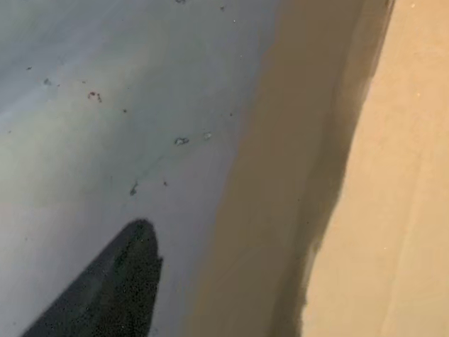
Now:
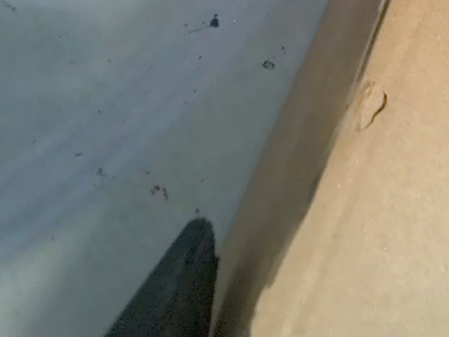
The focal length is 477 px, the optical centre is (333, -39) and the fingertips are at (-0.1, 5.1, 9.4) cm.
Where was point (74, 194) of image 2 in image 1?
[26, 98]
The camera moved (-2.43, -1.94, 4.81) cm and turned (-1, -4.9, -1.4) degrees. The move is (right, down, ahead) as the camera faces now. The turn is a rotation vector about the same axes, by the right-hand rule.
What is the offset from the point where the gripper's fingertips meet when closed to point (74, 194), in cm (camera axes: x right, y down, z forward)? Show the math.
In image 1: (26, 98)
Lens distortion: small
Corrected for the turn = (26, 98) rotated by (1, 4.9, 1.4) degrees = (79, 76)
Parallax in y = 76 - 194 = -118 px
Pixels from centre = 76 - (-39) = 115 px
Depth = (focal length * move down - pixels from centre * move ahead) / parallax = (477 * (-1.94) - 115 * 4.81) / (-118) = (-925.38 - 553.15) / (-118) = -1478.53 / (-118) = 12.5 cm
Right of the camera ≈ -6.8 cm
Down from the camera ≈ 5.6 cm
From the fingertips = (right, down, depth) - fingertips = (-6.8, 5.6, 12.5) - (-0.1, 5.1, 9.4) = (-6.7, 0.5, 3.1) cm
Would closing now pinch that exact spot? no
